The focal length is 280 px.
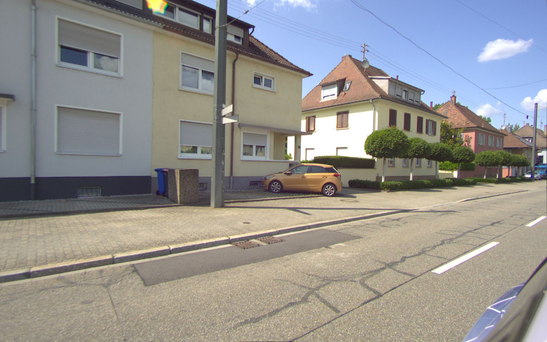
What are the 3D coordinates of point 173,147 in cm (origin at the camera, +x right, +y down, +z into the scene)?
(-415, -84, 1222)

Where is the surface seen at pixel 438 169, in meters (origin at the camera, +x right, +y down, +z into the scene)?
(17.35, 0.21, 29.18)

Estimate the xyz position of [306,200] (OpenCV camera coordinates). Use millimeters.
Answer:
(1515, 1273, 11573)

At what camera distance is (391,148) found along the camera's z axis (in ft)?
58.1

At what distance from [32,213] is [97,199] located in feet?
8.08

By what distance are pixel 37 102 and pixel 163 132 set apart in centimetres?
413

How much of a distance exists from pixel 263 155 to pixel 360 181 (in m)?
7.06

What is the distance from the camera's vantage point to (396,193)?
16.1 meters

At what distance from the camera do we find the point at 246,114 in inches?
572

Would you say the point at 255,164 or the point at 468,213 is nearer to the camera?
the point at 468,213

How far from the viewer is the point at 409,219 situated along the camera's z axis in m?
8.57

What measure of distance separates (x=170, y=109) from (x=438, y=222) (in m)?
10.6

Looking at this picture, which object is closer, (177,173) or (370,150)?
(177,173)

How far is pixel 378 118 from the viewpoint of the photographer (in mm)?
22266

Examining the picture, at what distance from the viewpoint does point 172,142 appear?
12.2 meters

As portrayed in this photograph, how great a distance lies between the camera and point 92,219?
7035 millimetres

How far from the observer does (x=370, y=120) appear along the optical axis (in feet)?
74.7

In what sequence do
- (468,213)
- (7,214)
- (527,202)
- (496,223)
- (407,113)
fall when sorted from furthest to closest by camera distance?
(407,113) → (527,202) → (468,213) → (496,223) → (7,214)

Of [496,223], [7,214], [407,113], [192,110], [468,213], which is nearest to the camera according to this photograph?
[7,214]

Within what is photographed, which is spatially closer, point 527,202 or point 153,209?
point 153,209

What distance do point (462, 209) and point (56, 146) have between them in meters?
14.9

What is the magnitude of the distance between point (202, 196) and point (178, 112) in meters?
3.81

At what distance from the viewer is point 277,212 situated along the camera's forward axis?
8.56 m
